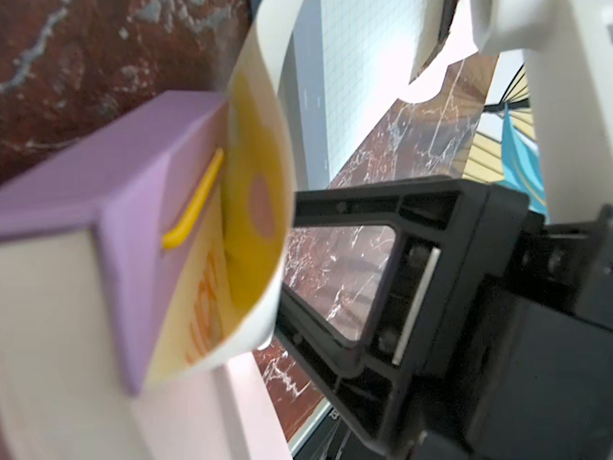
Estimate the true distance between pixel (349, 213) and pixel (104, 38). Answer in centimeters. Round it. 7 centimeters.
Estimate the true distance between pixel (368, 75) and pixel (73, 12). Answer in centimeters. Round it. 13 centimeters.
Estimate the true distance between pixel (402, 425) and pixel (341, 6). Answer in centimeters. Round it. 12 centimeters.
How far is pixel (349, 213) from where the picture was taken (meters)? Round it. 0.13 meters.
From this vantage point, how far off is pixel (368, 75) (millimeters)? 199 millimeters.
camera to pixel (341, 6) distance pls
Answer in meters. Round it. 0.16 meters.
